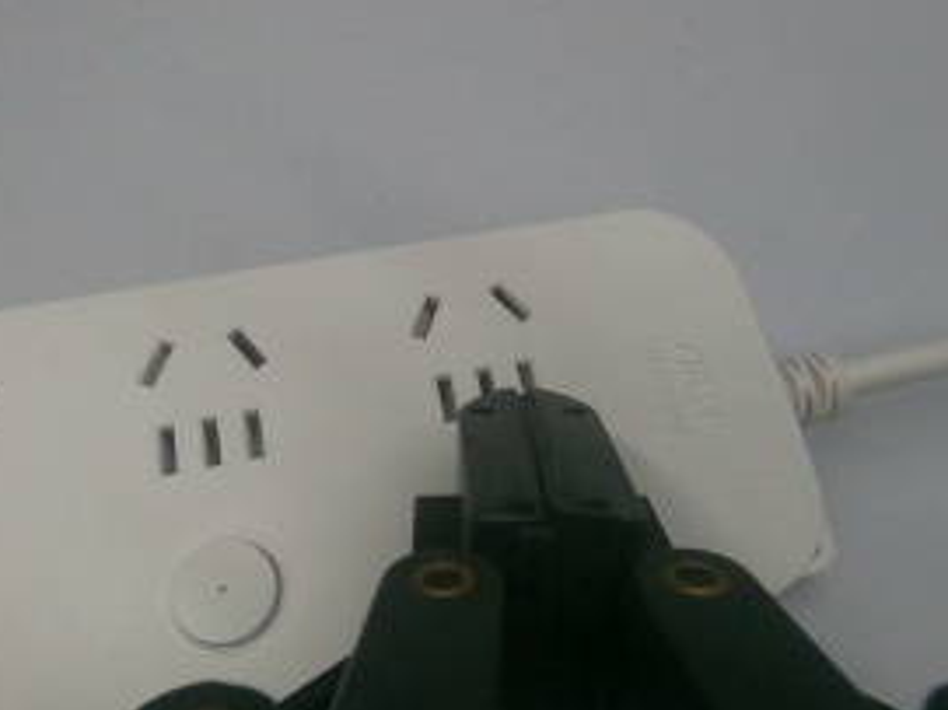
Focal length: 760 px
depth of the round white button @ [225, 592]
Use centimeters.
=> About 10.2 centimeters.
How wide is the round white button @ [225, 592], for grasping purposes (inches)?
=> It measures about 0.6 inches.
